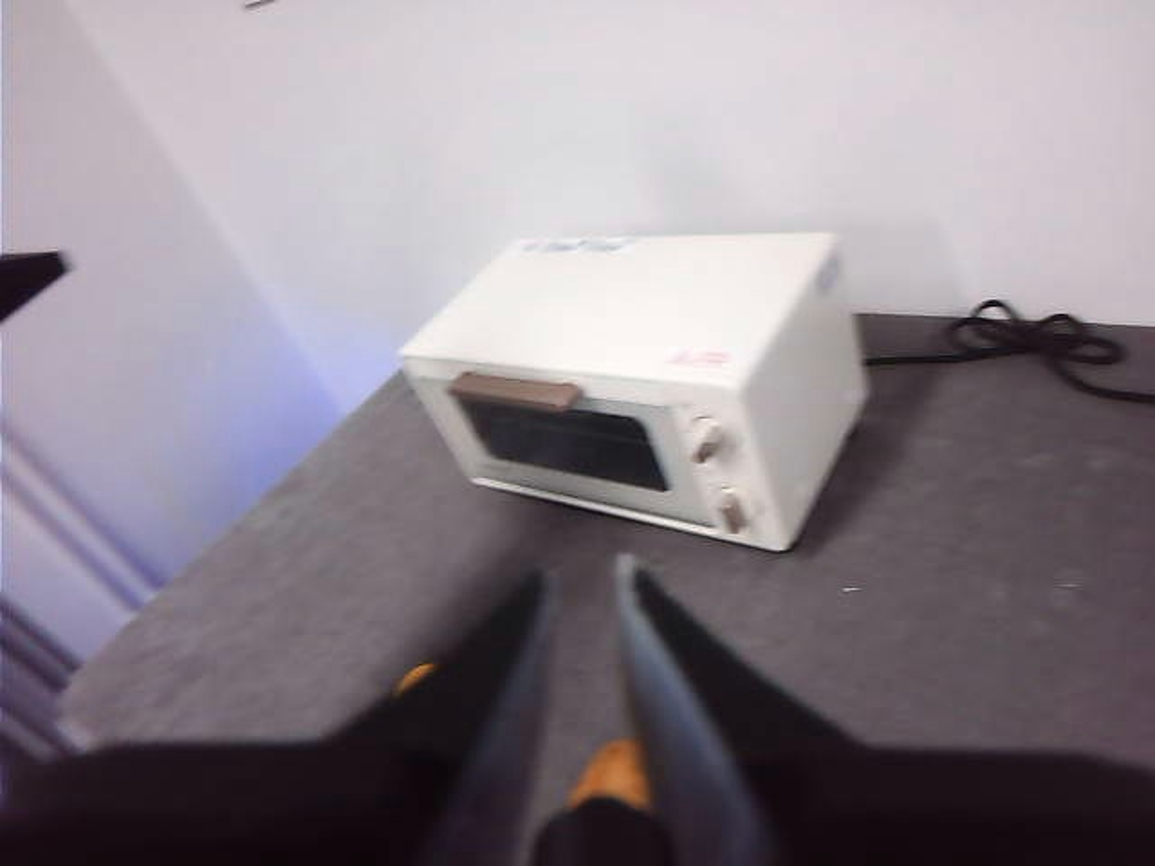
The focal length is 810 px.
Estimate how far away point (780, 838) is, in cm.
6.2
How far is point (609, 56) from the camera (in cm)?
83.1
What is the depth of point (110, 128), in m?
1.328
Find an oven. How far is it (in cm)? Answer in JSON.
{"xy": [641, 379], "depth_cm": 60.3}
